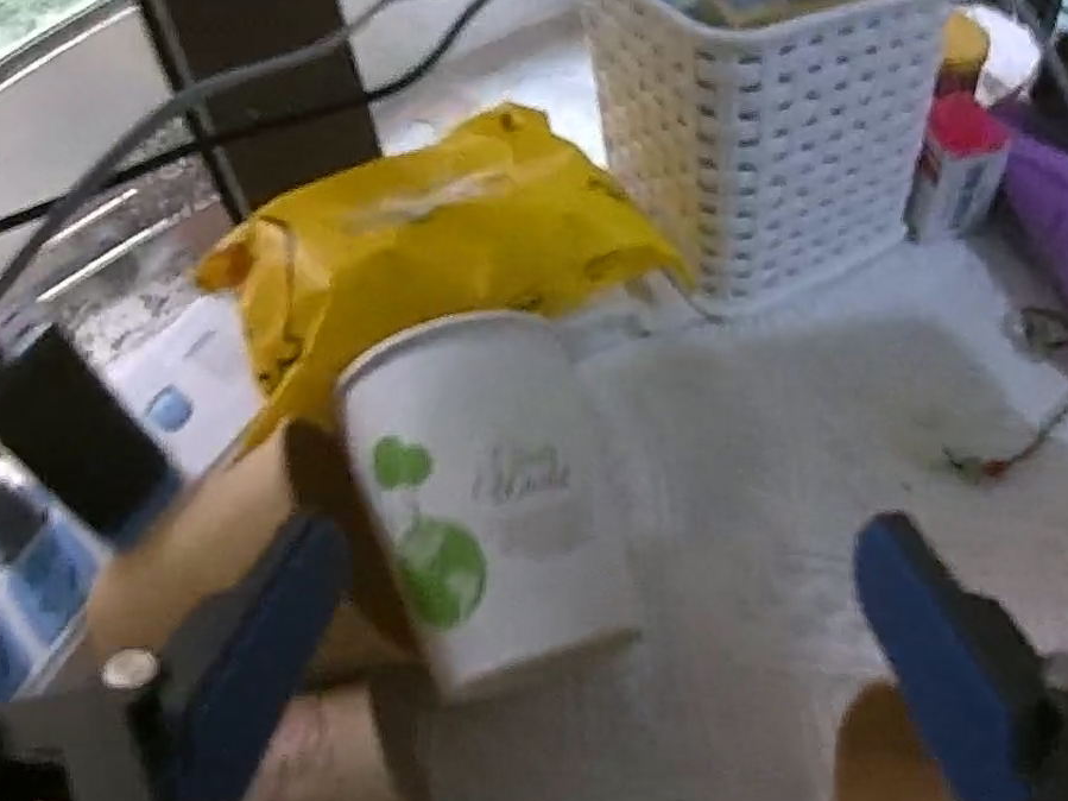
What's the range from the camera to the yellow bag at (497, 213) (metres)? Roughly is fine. 0.21 m
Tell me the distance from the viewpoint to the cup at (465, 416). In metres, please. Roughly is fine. 0.16 m
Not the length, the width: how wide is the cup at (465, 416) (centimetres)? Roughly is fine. 6 cm
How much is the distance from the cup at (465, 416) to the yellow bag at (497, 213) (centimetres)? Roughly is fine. 7 cm
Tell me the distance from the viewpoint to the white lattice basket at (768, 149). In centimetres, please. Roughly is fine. 20 cm
